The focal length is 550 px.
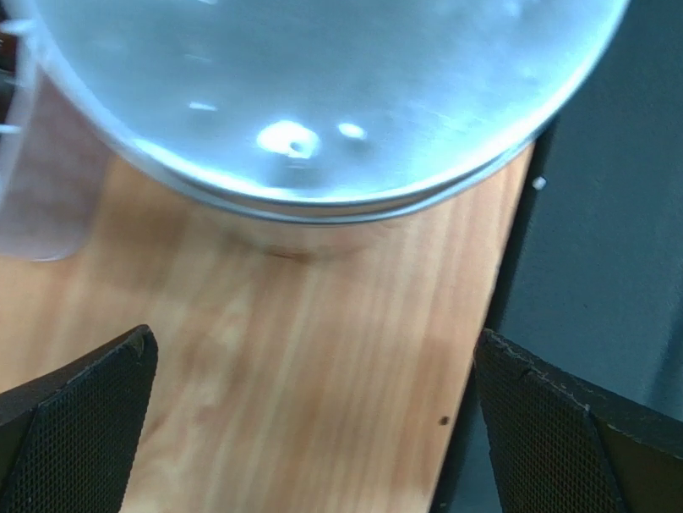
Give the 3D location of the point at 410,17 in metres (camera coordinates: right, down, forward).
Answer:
(0.008, -0.029, 0.067)

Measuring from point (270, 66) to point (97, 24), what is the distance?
22 millimetres

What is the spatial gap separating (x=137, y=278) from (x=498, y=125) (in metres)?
0.128

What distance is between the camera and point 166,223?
0.165m

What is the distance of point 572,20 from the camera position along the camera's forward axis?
0.222 ft

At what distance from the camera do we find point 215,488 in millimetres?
161

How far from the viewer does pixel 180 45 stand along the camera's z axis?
0.218ft

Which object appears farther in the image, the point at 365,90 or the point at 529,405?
the point at 529,405

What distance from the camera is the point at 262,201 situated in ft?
0.221

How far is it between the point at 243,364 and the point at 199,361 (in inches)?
0.52

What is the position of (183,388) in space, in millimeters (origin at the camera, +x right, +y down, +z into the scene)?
(-48, 40, 162)

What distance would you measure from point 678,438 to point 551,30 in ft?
0.201

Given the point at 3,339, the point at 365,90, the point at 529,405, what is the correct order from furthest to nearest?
the point at 3,339
the point at 529,405
the point at 365,90

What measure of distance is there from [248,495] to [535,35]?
14.5 centimetres

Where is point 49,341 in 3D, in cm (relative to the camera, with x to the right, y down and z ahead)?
(-8.8, 2.6, 16.0)

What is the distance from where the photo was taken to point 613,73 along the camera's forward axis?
177 mm

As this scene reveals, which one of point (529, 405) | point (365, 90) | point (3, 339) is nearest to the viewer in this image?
point (365, 90)

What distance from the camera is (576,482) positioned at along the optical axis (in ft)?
0.299

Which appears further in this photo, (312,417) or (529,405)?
(312,417)

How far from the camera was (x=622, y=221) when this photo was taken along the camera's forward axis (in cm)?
17.3

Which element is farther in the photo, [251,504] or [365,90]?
[251,504]

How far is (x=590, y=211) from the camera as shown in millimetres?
173

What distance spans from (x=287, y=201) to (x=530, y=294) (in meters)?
0.123
